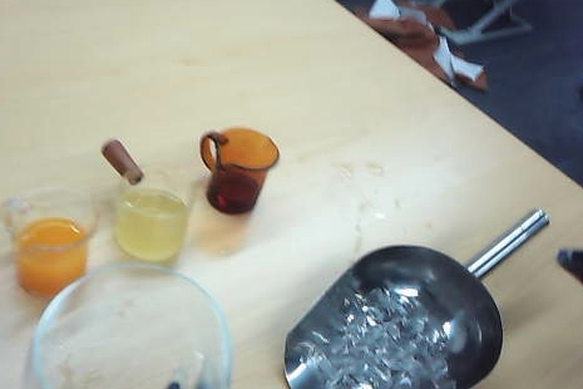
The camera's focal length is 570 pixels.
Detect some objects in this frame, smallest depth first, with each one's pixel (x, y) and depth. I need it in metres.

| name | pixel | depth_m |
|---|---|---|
| orange juice cup | [50, 229] | 0.419 |
| amber glass cup | [240, 161] | 0.506 |

